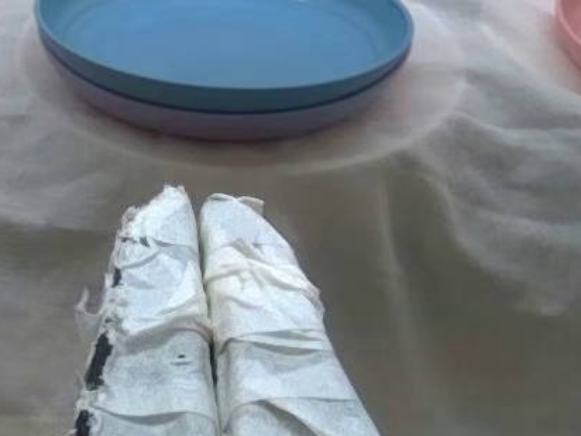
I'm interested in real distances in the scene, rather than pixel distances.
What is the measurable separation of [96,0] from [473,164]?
225mm

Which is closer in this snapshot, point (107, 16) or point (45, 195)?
point (45, 195)

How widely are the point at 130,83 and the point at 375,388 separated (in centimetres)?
19.1

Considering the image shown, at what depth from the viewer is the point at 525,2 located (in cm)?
58.3

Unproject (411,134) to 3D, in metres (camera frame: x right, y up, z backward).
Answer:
(0.055, 0.039, -0.460)

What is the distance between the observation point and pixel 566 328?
0.470 metres

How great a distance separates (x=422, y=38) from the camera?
538 millimetres

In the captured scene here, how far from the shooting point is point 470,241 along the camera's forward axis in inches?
18.04

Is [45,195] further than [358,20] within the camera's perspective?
No

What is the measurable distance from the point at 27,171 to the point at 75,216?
35 millimetres

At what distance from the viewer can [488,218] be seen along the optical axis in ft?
1.519

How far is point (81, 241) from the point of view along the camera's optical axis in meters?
0.407

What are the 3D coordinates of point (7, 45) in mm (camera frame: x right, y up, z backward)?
(-155, 95, -491)

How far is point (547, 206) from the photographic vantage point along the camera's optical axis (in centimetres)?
47.1

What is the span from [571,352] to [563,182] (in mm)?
83

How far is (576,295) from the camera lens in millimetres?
465
